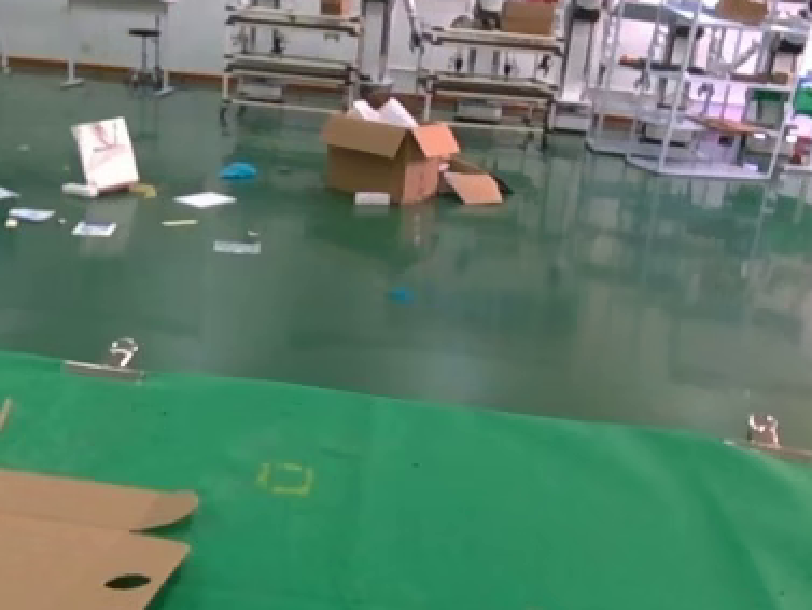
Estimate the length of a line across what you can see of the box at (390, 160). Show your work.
Real span ≈ 58.6 cm
Endpoints: (327, 154), (439, 166)
Span in pixels = √((439 − 327)² + (166 − 154)²) = 113 px
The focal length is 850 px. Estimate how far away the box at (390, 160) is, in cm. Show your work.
Distance = focal length × real span ÷ span in pixels = 850 × 58.6 ÷ 113 = 440.8 cm
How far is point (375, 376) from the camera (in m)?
2.515
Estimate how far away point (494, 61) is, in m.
5.920
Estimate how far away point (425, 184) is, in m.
4.466
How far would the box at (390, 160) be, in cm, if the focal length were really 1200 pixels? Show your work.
Distance = focal length × real span ÷ span in pixels = 1200 × 58.6 ÷ 113 = 622.3 cm
